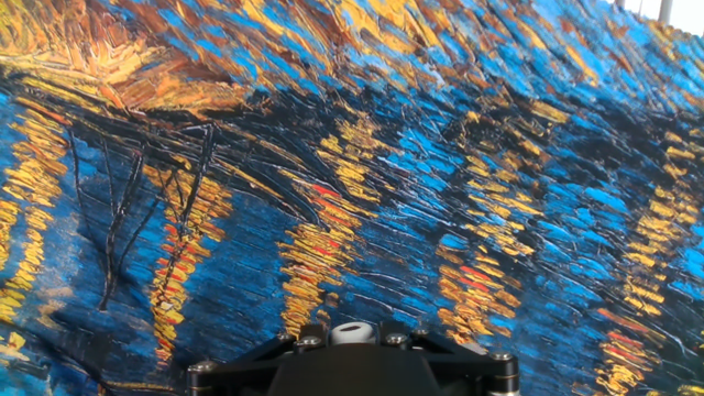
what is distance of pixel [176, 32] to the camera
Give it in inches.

17.3

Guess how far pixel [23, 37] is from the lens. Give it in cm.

43.9

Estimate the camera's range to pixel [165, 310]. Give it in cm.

44.1

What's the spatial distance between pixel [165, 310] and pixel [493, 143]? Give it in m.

0.327

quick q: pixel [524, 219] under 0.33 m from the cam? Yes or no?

No

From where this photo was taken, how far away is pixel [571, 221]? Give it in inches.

17.6

